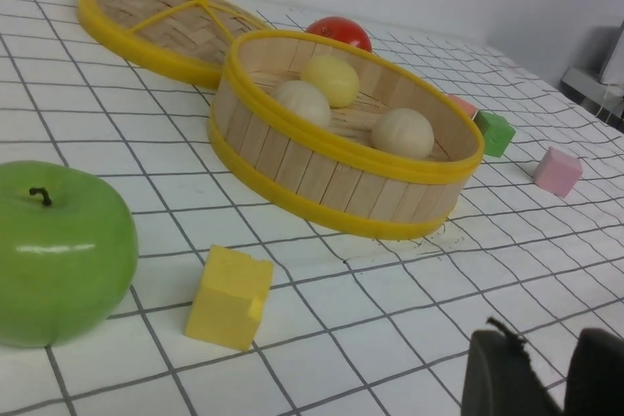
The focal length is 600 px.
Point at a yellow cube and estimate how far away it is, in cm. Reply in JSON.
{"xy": [227, 311], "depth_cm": 29.5}
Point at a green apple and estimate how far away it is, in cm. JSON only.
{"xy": [37, 231], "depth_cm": 23.3}
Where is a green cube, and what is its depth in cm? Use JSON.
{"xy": [495, 128], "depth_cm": 63.1}
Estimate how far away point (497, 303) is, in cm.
42.7
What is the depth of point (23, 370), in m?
0.257
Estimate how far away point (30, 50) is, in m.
0.469
